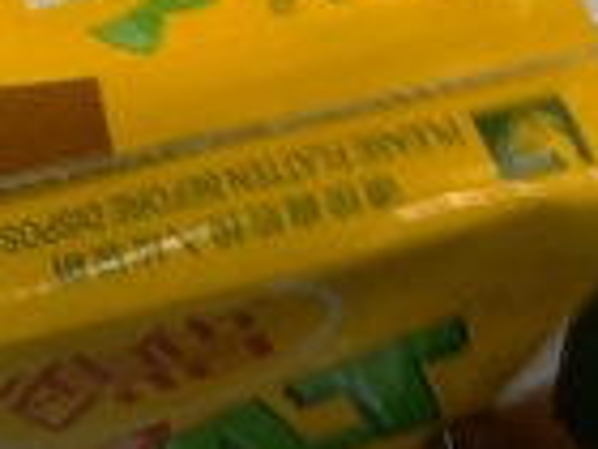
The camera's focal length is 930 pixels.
Operator: From where this photo was taken, how far away is the yellow carton at (190,164)?
Robot: 67 mm
Operator: At what distance from the camera does the spot at pixel (578,395) appear?
Robot: 93 mm
Operator: How far does the spot at pixel (207,74) lie from the point of view of this shot?
Robot: 71 mm
Operator: How far is the spot at pixel (425,100) from where the picture was taken?
Robot: 71 mm
Operator: the spot at pixel (143,130) further than 100 mm from cam
Robot: no
Operator: What's the depth to the spot at pixel (14,138)?
Robot: 67 mm
Operator: Checking: how far is the spot at pixel (14,138) from the yellow carton at (190,164)?
Robot: 13 mm
Operator: Distance of the spot at pixel (70,369) from the lens?
Robot: 69 mm
